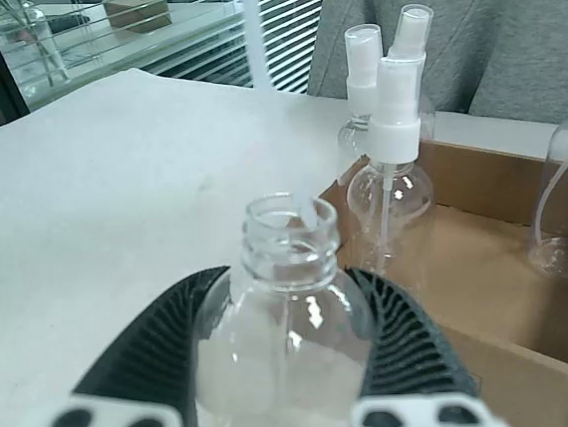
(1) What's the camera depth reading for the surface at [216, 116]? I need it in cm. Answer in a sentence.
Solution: Relative to the camera, the surface at [216, 116] sits at a depth of 55.7 centimeters.
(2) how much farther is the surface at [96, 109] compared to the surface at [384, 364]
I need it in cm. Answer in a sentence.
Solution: The distance from the camera to the surface at [96, 109] exceeds that to the surface at [384, 364] by 54.4 centimeters.
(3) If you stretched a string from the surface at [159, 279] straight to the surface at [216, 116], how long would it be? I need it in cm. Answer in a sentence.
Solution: The distance separating the surface at [159, 279] and the surface at [216, 116] is roughly 28.6 centimeters.
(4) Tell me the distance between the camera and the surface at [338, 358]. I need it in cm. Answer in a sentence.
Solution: The surface at [338, 358] has a depth from the camera of 10.6 centimeters.
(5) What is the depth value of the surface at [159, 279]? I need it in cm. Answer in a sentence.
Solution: The range from the camera to the surface at [159, 279] is 32.5 centimeters.
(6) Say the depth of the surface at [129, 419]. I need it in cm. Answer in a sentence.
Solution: The depth of the surface at [129, 419] is 7.3 centimeters.
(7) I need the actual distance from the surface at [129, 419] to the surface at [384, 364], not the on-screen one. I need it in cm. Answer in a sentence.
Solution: A string stretched from the surface at [129, 419] to the surface at [384, 364] would measure 4.8 centimeters.
